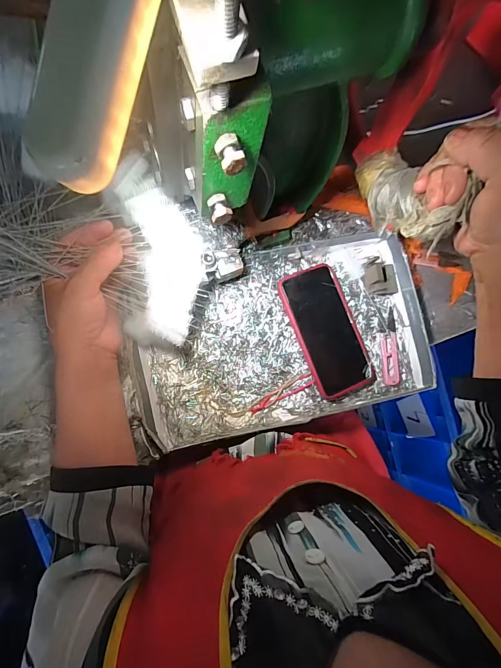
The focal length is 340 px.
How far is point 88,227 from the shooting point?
1.038 ft

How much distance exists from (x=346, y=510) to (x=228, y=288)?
0.905 ft

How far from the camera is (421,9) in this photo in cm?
24.5

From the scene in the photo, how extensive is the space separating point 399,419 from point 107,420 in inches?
30.42

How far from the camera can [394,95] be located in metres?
0.320

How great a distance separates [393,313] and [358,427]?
165mm

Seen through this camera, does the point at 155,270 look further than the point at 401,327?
No

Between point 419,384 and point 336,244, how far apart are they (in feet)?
0.699

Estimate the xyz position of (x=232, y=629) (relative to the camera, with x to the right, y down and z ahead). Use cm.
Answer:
(-1.0, 16.3, 16.8)

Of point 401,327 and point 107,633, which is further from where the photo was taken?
point 401,327

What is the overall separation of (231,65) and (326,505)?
29.1 centimetres

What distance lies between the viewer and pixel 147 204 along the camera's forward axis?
0.322 m

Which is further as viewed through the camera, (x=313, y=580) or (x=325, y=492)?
(x=325, y=492)

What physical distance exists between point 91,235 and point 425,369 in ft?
1.364

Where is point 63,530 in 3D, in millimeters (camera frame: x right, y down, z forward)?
(-159, 167, 260)

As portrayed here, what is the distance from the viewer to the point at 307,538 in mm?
231

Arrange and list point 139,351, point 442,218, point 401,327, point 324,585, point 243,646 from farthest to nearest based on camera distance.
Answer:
1. point 401,327
2. point 139,351
3. point 442,218
4. point 324,585
5. point 243,646

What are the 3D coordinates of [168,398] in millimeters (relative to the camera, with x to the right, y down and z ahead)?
(-101, 82, 405)

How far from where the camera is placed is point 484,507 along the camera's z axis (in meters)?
0.298

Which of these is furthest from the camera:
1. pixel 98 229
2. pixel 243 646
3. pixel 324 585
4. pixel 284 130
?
pixel 284 130

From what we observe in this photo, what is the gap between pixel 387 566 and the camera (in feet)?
0.643

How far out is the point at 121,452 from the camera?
1.012 feet

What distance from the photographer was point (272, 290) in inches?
17.28
